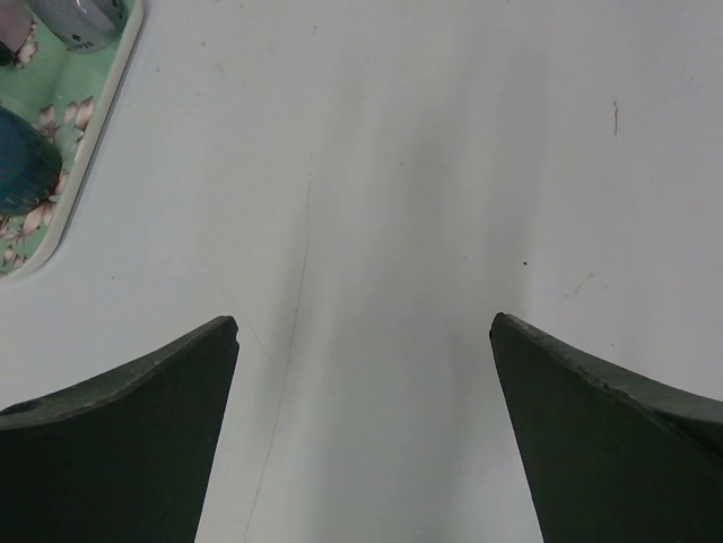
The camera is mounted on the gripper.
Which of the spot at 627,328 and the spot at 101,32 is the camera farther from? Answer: spot at 101,32
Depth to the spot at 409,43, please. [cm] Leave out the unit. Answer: 33.2
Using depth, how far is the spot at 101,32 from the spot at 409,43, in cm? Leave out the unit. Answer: 28.1
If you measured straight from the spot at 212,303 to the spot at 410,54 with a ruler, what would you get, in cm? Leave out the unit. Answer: 23.3
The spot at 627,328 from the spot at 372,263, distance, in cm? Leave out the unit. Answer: 15.2
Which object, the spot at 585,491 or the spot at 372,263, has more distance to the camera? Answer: spot at 372,263
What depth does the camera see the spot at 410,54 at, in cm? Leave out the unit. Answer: 32.9
